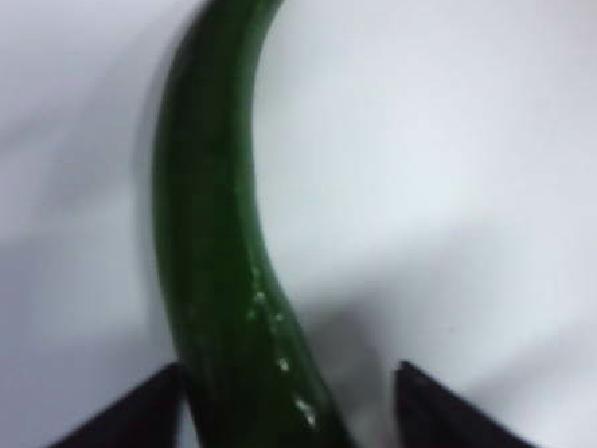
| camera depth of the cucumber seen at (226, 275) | 12.1 cm. |
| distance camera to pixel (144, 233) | 14.8 cm. |
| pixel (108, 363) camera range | 14.3 cm. |
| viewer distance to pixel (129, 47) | 15.3 cm. |
